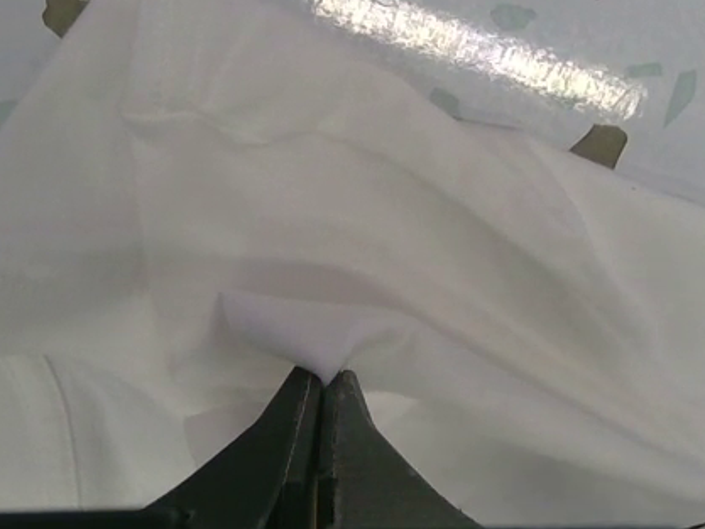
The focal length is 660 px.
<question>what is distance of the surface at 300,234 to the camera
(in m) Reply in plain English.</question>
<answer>The surface at 300,234 has a depth from the camera of 0.173 metres.</answer>
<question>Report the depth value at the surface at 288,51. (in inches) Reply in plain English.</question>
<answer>From the viewpoint of this photo, the surface at 288,51 is 6.1 inches away.</answer>
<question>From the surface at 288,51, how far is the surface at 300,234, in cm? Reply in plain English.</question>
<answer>The 3D distance between the surface at 288,51 and the surface at 300,234 comes to 4.6 centimetres.</answer>
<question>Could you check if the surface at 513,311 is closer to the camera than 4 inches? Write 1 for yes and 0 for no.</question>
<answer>0</answer>
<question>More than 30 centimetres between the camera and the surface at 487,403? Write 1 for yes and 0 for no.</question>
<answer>0</answer>
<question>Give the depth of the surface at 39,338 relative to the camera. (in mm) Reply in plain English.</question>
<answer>From the lens, the surface at 39,338 is about 172 millimetres away.</answer>
